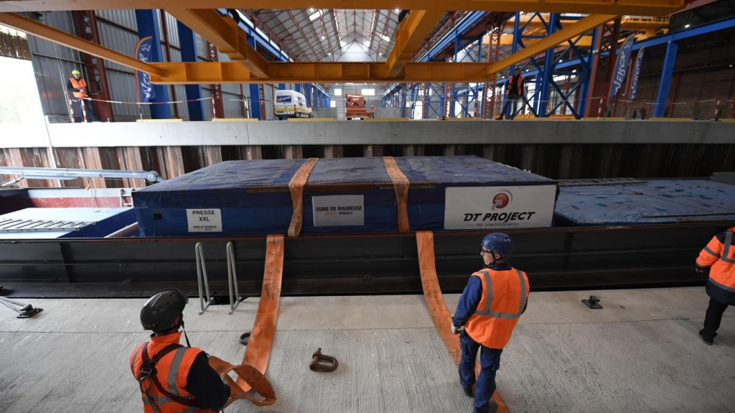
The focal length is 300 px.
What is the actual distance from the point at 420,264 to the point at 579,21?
15.6 ft

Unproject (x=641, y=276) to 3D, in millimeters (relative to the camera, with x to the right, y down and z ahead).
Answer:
(4325, 1111, 4781)

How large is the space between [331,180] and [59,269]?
422 cm

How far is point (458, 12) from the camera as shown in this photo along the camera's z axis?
1942 centimetres

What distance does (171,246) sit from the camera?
14.4ft

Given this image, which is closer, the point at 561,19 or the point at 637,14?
the point at 637,14

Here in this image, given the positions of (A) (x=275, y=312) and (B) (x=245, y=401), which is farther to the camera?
(A) (x=275, y=312)

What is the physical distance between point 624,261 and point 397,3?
5147 mm

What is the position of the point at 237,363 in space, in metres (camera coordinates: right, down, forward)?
(-1.33, 1.61, 3.11)

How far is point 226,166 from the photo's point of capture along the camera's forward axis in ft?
20.3

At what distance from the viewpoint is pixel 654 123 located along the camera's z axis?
10.3 m

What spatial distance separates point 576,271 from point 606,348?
67.0 inches

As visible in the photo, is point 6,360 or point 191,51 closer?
point 6,360

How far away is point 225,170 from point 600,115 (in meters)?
15.3

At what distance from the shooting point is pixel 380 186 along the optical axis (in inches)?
170

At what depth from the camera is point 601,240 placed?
4711mm

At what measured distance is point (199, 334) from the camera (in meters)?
3.50

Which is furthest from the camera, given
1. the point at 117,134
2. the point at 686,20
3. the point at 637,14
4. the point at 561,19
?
the point at 686,20

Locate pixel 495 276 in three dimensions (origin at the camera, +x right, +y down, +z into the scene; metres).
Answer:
(0.94, 0.51, 2.22)

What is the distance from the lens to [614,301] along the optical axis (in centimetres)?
424

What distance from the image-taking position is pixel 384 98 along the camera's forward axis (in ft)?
181

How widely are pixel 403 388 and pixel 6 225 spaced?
6.59m

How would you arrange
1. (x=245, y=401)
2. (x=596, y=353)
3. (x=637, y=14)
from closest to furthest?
(x=245, y=401), (x=596, y=353), (x=637, y=14)
